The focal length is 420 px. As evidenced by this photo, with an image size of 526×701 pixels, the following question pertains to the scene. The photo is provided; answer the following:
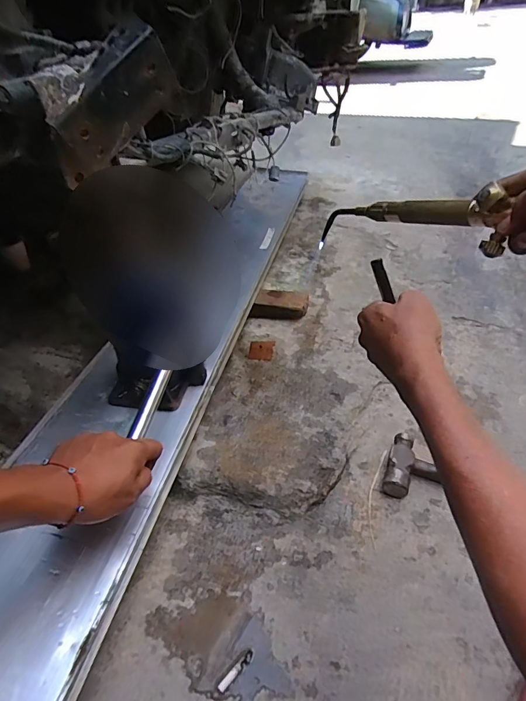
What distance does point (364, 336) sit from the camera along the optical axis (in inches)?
16.56

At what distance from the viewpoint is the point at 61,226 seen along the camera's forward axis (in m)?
1.309

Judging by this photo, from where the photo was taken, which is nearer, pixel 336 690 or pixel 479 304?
pixel 336 690

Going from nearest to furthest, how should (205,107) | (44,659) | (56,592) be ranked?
(44,659) < (56,592) < (205,107)

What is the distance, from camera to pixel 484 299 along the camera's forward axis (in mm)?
999

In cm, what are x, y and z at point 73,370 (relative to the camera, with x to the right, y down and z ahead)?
(-38.2, 4.1, 84.0)

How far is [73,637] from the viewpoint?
399 mm

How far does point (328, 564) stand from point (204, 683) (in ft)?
0.655

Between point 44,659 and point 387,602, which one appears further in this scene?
point 387,602

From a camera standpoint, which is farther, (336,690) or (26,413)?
(26,413)

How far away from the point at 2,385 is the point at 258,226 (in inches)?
35.07

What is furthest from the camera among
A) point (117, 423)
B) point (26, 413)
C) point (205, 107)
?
point (205, 107)

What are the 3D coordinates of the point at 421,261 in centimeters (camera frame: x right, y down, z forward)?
(43.4, -24.4, 113.6)

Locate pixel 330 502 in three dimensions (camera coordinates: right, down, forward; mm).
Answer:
(102, 229, 626)

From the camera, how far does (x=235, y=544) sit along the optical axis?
23.19 inches

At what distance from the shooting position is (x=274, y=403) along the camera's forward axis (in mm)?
737

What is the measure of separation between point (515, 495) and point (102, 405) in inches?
21.47

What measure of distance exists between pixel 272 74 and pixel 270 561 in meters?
0.995

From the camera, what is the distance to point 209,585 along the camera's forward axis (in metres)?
0.551

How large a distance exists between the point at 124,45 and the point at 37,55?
130 millimetres

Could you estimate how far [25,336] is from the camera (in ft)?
3.095

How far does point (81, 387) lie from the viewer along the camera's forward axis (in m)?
0.662

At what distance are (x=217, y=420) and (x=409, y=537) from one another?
343 mm
